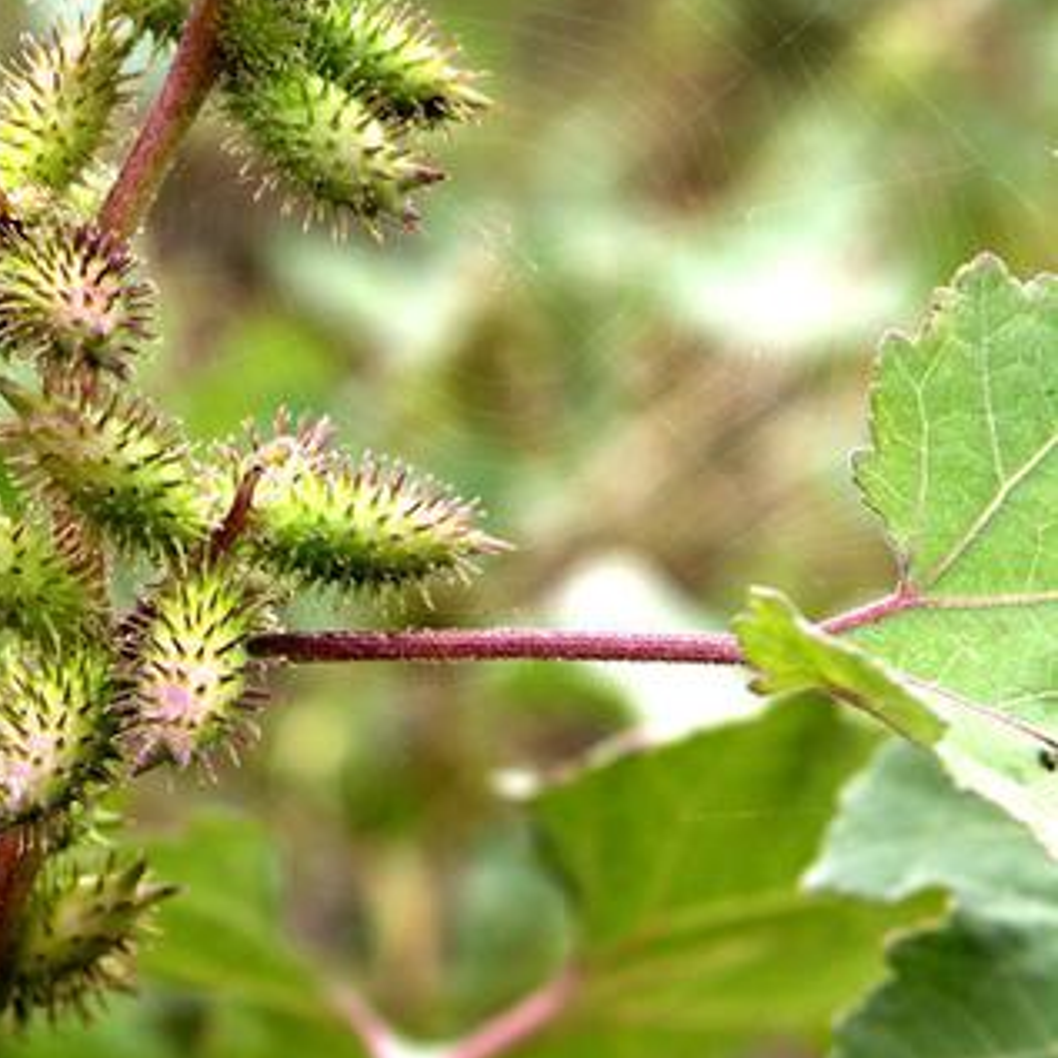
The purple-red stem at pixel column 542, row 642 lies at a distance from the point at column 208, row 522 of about 1.0 inches.
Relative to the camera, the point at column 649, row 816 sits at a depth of 16.4 inches.
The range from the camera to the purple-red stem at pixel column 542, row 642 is 11.8 inches.
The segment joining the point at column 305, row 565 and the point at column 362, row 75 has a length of 1.4 inches.
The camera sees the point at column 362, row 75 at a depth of 12.0 inches.
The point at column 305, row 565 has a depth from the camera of 11.8 inches.
